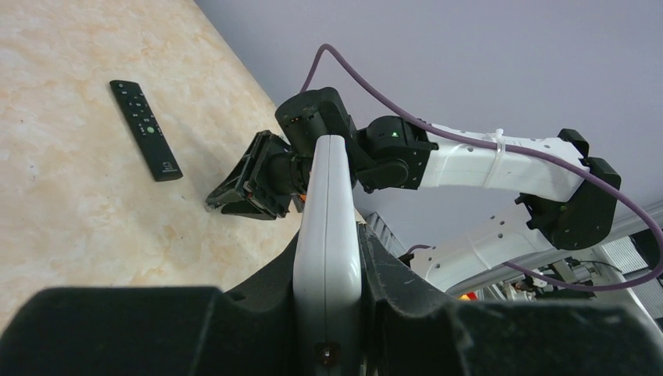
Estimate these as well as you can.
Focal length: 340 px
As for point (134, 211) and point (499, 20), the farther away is point (499, 20).
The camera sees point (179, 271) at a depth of 40.0 centimeters.
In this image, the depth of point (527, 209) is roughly 44.6 centimeters.
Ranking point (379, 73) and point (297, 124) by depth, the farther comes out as point (379, 73).
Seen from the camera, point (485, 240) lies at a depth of 46.9 centimeters.
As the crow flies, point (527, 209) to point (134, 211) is 49.3 centimeters.
